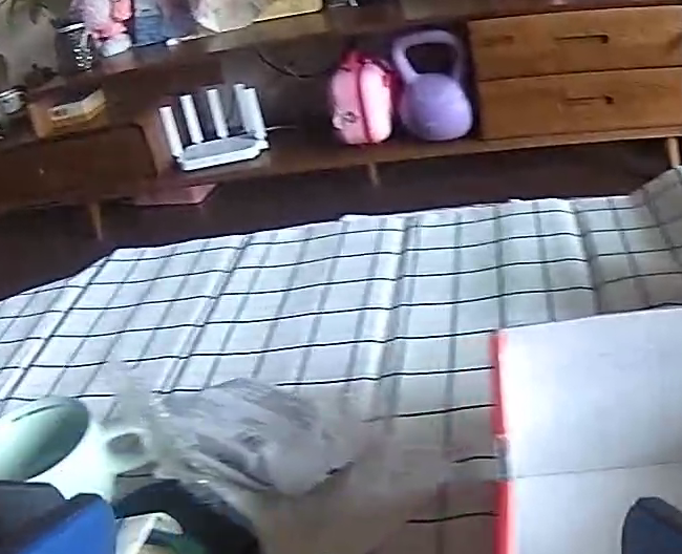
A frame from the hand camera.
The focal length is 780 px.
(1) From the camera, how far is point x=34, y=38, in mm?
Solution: The depth is 2169 mm.
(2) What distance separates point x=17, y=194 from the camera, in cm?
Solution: Approximately 208.2 cm.
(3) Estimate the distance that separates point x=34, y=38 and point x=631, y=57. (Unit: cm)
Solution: About 168.2 cm apart.
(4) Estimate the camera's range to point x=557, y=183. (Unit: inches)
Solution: Maybe 71.5 in.
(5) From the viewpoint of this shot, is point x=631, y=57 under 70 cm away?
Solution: No.
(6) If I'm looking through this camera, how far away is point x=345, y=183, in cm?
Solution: Around 205.3 cm.
